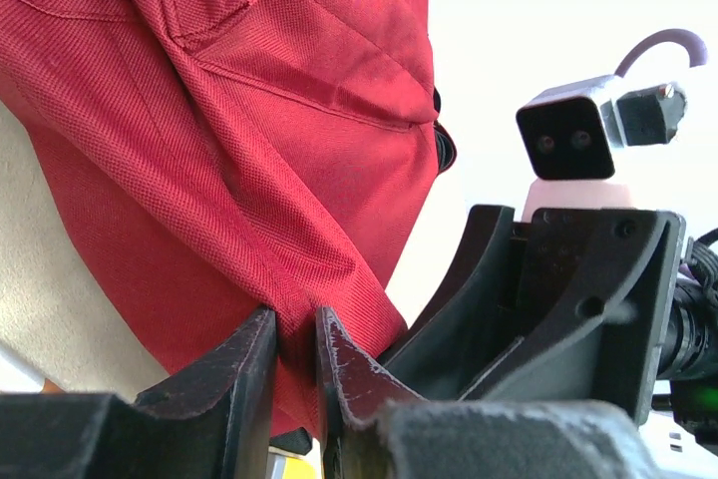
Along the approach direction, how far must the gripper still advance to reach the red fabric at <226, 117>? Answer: Roughly 57 mm
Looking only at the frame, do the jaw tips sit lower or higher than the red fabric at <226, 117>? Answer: Lower
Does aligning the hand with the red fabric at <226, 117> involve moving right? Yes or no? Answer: No
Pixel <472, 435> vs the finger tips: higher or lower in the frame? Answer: Lower
